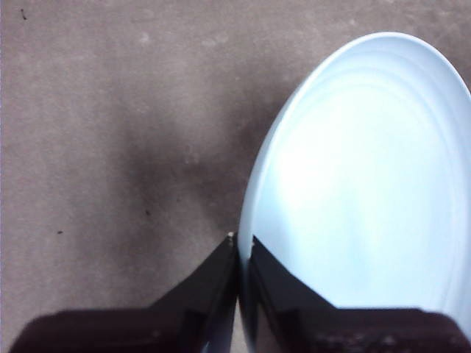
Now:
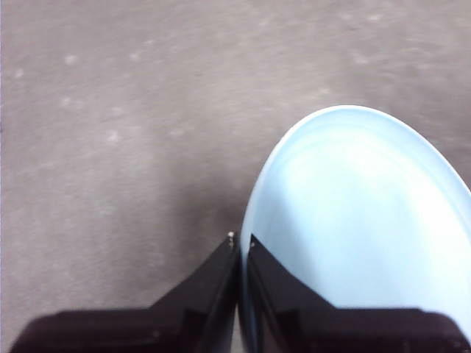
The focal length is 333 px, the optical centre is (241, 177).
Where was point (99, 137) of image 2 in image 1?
[131, 37]
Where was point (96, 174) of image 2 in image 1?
[130, 73]
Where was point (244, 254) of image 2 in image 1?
on the gripper
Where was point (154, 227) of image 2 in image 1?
[189, 129]
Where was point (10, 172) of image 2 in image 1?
[40, 60]
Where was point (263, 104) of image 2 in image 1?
[294, 27]
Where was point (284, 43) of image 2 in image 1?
out of view
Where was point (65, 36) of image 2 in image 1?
out of view
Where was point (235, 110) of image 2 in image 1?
[266, 29]
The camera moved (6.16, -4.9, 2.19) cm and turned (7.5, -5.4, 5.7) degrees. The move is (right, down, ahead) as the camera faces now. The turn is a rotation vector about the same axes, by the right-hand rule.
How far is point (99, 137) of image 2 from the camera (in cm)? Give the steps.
Match in image 1: (131, 37)
Lens distortion: small
Without the rotation = (131, 37) rotated by (-7.5, 5.4, -5.7) degrees = (158, 98)
Parallax in x = 158 - 99 = 59 px
Pixels from centre = 158 - 241 = -83 px
Depth = (focal length · move right - pixels from centre · move ahead) / parallax = (333 · 6.16 - (-83) · 2.19) / 59 = (2051.28 - (-181.77)) / 59 = 2233.05 / 59 = 37.8 cm
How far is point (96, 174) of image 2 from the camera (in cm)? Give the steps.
Match in image 1: (130, 73)
Lens distortion: small
Without the rotation = (130, 73) rotated by (-7.5, 5.4, -5.7) degrees = (159, 131)
Parallax in x = 159 - 96 = 63 px
Pixels from centre = 159 - 241 = -82 px
Depth = (focal length · move right - pixels from centre · move ahead) / parallax = (333 · 6.16 - (-82) · 2.19) / 63 = (2051.28 - (-179.58)) / 63 = 2230.86 / 63 = 35.4 cm
